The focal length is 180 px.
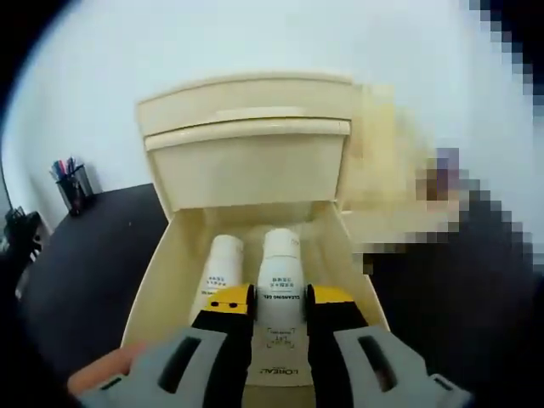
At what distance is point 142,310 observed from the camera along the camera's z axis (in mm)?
64

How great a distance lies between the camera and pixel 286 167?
109mm

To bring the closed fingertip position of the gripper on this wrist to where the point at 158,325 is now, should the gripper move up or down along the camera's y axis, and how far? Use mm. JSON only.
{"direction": "down", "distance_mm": 19}

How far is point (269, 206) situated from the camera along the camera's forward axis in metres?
0.135

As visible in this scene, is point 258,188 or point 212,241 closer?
point 258,188

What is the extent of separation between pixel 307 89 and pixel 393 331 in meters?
0.175

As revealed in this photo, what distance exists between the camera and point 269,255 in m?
0.110

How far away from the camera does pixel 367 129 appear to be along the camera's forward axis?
0.203 meters

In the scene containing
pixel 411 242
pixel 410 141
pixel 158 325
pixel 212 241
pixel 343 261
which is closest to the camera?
pixel 158 325

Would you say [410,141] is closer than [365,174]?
No

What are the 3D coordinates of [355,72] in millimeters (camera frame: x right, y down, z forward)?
(144, -238, 238)

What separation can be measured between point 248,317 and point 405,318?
126 mm

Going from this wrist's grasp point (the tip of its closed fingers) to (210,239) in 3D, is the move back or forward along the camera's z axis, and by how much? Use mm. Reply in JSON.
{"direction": "forward", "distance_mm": 22}

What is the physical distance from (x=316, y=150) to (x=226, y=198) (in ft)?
0.218

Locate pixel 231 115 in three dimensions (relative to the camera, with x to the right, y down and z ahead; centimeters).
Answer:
(-2.4, -4.8, 8.7)

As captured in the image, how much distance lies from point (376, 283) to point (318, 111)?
0.144 metres

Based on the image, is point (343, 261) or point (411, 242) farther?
point (411, 242)

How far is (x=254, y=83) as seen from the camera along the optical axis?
0.078 m

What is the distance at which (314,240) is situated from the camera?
150 mm

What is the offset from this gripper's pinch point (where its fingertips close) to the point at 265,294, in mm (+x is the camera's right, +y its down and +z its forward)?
(-3, 2, -28)

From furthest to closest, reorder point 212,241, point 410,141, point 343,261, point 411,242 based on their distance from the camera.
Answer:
point 410,141 → point 411,242 → point 212,241 → point 343,261

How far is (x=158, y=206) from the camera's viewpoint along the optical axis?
244 mm

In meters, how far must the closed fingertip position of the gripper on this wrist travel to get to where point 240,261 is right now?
0.028

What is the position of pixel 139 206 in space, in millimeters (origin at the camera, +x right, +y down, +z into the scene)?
(-231, 5, 242)

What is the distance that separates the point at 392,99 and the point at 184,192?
1.312 ft

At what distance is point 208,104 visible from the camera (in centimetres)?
8.2

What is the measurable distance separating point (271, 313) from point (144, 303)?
7.3 cm
